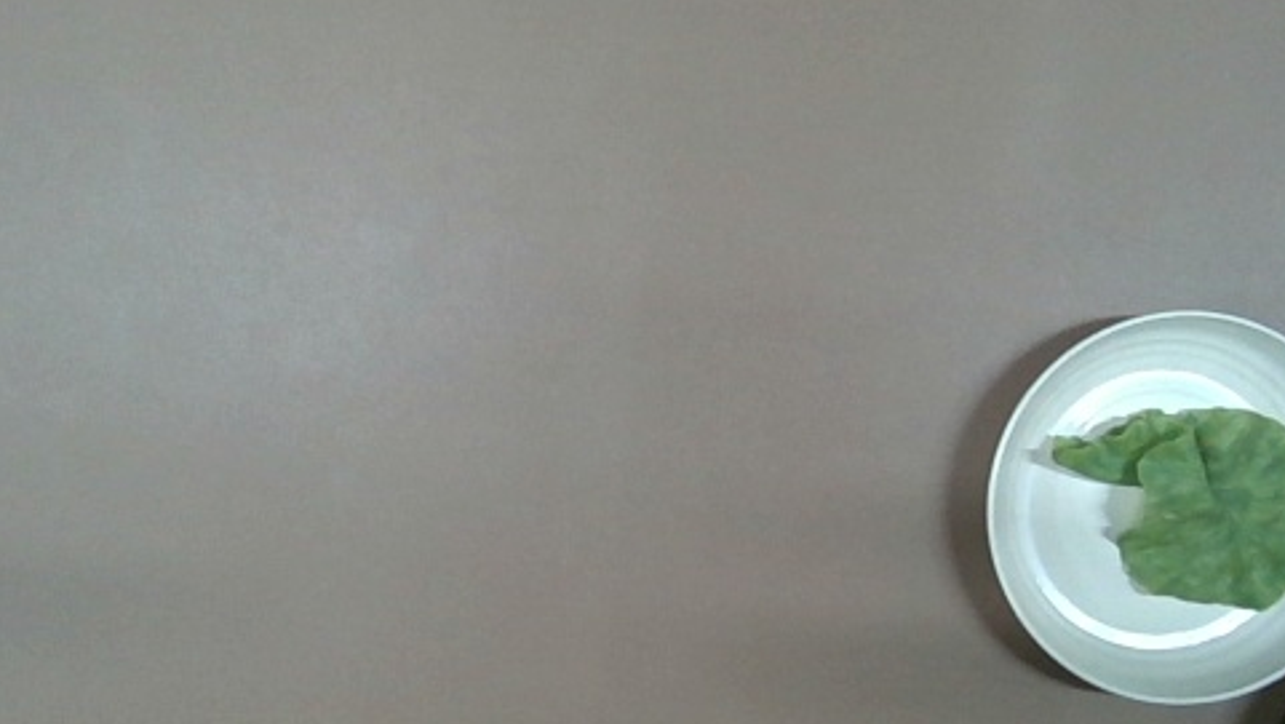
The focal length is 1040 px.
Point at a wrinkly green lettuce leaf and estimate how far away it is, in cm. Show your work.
Position in the image: (1232, 522)
Endpoints: (1191, 410), (1191, 599)
Apparent size = 599 − 410 = 189 px
Actual size ≈ 9.7 cm
Depth = focal length × actual size ÷ apparent size = 1040 × 9.7 ÷ 189 = 53.4 cm
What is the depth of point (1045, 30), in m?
0.53
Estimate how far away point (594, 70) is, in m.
0.53
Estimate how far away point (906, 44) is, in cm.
52.9
